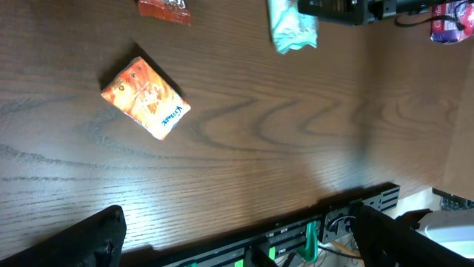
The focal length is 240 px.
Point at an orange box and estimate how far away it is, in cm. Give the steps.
Position in the image: (138, 92)
Endpoints: (118, 74), (173, 126)
Span in the image = √((173 − 118)² + (126 − 74)²) = 76 px
Physical span ≈ 7.3 cm
Distance = focal length × physical span / span in the image = 240 × 7.3 / 76 = 23.1 cm
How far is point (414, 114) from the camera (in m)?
0.62
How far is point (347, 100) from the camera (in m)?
0.46
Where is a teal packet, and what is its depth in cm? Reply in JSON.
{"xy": [293, 26], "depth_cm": 33.8}
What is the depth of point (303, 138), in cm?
41.5
